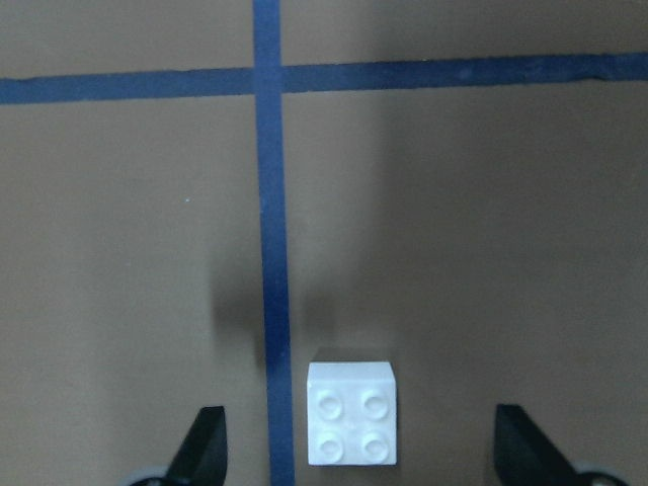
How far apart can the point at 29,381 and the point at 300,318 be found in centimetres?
11.3

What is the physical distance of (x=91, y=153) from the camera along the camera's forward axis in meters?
0.175

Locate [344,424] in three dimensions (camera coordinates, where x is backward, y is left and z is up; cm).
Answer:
(-16.7, -0.4, -6.4)

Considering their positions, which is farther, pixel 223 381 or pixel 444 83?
pixel 223 381

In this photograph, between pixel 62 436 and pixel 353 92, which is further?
pixel 62 436

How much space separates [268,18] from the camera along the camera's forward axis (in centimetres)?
16.3

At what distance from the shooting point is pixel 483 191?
172 mm

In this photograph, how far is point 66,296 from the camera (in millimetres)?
184

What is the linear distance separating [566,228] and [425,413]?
8.9 cm

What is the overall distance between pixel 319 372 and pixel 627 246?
12.2 centimetres

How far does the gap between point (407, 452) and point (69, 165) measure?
0.171 meters

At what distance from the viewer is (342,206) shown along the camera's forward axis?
17.5 cm

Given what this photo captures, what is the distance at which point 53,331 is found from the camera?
0.186 metres

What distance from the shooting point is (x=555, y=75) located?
164 mm

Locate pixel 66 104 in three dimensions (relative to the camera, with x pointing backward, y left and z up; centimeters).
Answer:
(-17.3, 9.7, 5.0)

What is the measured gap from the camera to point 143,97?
0.170 metres

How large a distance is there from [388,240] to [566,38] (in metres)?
0.092

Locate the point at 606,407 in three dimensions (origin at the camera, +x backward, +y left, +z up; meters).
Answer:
(-0.183, -0.107, -0.064)

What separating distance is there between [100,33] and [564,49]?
0.531ft

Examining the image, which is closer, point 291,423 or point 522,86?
point 522,86

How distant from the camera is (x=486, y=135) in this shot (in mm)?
169
